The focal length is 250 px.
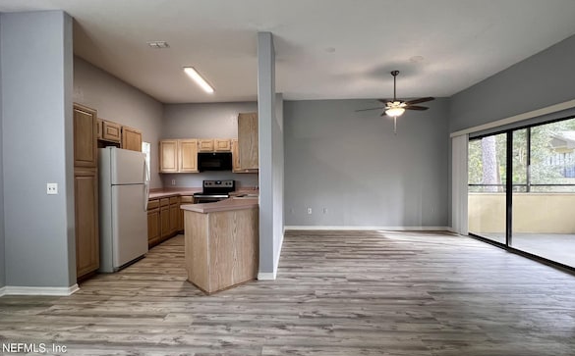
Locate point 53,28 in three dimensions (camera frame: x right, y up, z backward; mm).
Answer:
(-2514, 1605, -2593)

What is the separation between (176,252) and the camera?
4.25m

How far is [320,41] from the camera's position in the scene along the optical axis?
3.30 meters

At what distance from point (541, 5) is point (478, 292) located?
10.2 ft

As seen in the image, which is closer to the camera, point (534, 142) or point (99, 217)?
point (99, 217)

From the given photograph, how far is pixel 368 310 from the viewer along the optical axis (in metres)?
2.49

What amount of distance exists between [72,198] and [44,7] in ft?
6.66

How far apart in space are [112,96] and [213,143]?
2.08m

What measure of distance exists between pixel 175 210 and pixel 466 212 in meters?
6.19

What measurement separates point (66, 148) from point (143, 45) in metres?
1.66

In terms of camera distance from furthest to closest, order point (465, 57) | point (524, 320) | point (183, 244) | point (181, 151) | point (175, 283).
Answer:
point (181, 151) → point (183, 244) → point (465, 57) → point (175, 283) → point (524, 320)

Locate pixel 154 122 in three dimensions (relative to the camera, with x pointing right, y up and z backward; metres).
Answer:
(-3.06, 1.29, -5.68)

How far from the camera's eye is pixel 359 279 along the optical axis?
3231mm

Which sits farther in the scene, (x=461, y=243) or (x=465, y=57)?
(x=461, y=243)

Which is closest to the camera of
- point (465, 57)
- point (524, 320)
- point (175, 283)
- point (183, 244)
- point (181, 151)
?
point (524, 320)

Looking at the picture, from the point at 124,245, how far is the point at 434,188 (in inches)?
246

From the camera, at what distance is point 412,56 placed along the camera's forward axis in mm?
3785

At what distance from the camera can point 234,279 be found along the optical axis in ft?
9.77

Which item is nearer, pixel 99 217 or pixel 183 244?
pixel 99 217

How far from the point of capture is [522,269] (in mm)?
3619

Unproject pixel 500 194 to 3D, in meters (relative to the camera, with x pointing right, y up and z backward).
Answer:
(3.90, -0.30, -4.77)

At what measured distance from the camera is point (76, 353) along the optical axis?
184cm

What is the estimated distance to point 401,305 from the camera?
2591 millimetres
